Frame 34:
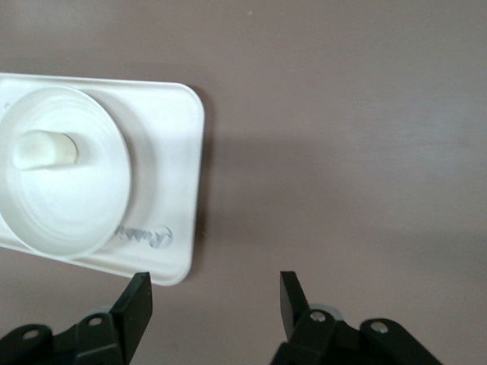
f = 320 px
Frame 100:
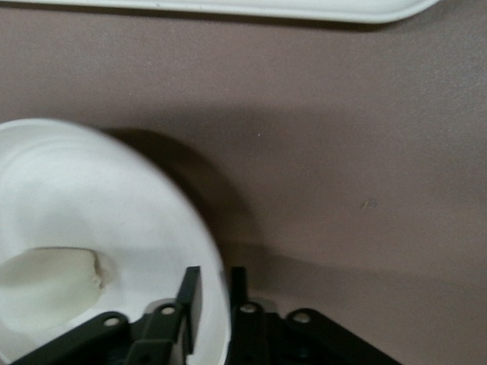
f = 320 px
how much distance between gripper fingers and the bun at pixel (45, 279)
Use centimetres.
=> The bun at pixel (45, 279) is 9.7 centimetres away.
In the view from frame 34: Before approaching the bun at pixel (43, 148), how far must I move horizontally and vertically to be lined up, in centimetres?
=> The offset is 19.4 centimetres left and 6.1 centimetres up.
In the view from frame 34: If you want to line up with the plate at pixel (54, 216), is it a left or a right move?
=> For the plate at pixel (54, 216), it's left.
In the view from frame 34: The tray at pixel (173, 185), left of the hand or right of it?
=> Should be left.
